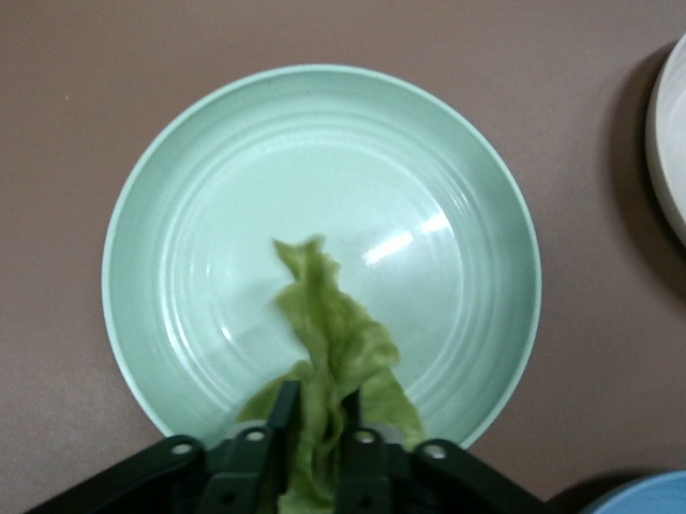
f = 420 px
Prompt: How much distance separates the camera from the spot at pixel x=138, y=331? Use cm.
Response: 18.0 centimeters

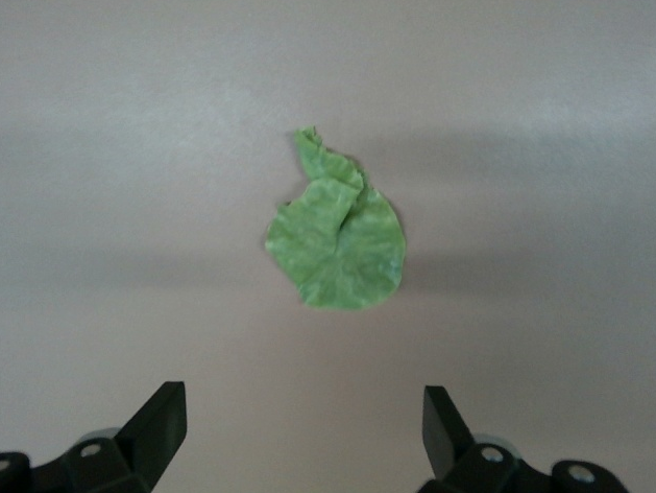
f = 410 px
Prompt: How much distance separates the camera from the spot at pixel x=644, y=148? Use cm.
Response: 30.8 centimeters

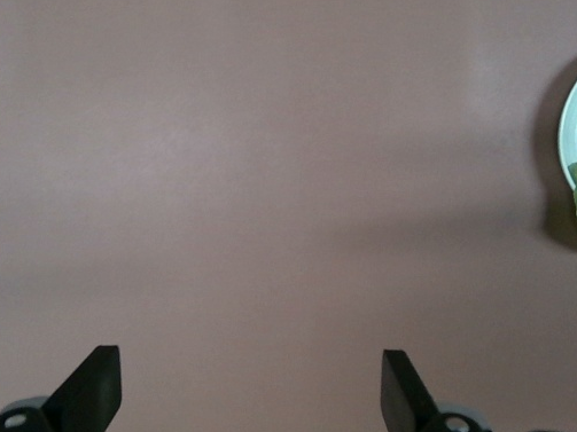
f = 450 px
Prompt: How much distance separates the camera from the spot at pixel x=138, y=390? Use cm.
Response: 52.4 centimeters

